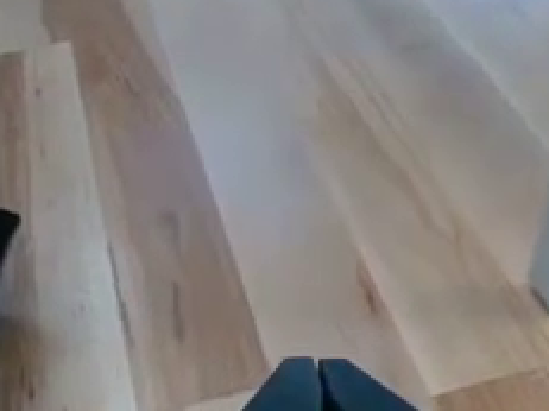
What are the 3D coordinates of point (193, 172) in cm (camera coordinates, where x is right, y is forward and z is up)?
(-3.3, 31.9, 1.3)

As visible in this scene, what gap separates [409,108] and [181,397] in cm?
17.0

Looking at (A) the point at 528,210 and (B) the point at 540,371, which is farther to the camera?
(A) the point at 528,210

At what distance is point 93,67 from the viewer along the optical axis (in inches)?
14.95

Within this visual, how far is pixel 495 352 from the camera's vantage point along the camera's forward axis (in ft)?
0.808

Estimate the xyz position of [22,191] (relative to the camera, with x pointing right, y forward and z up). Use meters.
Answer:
(-0.104, 0.318, 0.006)

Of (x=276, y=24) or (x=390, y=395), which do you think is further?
(x=276, y=24)

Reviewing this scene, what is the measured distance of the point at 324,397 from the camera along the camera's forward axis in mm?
89

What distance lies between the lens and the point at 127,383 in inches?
9.66

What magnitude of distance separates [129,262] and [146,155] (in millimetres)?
61

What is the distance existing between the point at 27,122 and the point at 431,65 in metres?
0.187

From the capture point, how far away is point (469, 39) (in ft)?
1.245

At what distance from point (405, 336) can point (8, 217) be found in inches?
5.38

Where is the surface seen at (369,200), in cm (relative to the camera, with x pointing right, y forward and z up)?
(3.6, 30.1, 0.1)

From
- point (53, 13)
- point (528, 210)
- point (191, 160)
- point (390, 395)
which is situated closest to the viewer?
point (390, 395)

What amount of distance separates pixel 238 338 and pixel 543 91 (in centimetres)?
18.3

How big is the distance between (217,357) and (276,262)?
46mm

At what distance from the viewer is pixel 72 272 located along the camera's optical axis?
28.2cm

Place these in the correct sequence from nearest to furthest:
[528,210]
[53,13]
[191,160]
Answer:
[528,210] < [191,160] < [53,13]

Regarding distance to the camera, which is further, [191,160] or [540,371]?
[191,160]

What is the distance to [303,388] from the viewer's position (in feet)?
0.302

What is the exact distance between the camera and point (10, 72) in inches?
15.05

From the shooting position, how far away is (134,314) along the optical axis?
0.266 meters
